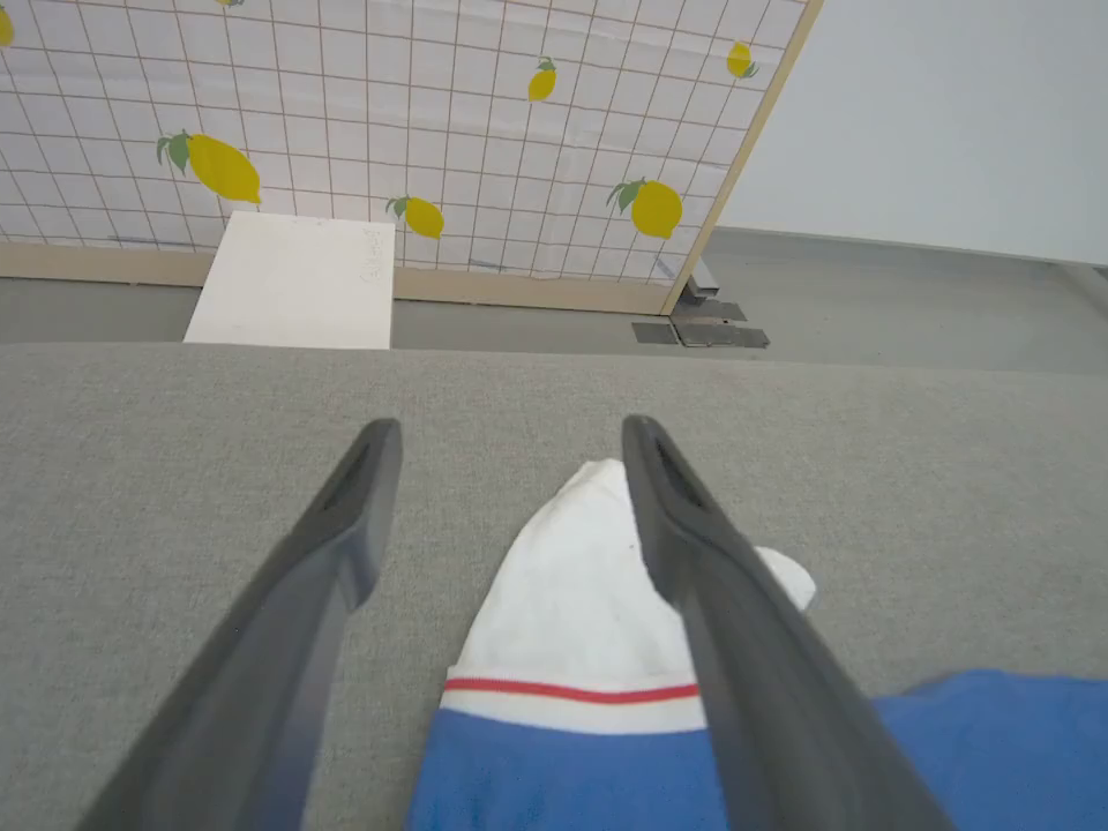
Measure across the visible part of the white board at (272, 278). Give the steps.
True span ≈ 19.4 cm
Opposite edges: (208, 276), (391, 284)
Span in pixels = √((391 − 208)² + (284 − 276)²) = 183 px
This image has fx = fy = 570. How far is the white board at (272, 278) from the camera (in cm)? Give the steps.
Distance from the camera = focal length × true span / span in pixels = 570 × 19.4 / 183 = 60.4 cm
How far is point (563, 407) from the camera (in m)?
0.31
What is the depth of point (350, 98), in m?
0.59
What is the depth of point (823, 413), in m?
0.34
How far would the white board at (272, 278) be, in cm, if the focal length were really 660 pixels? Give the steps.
Distance from the camera = focal length × true span / span in pixels = 660 × 19.4 / 183 = 70.0 cm
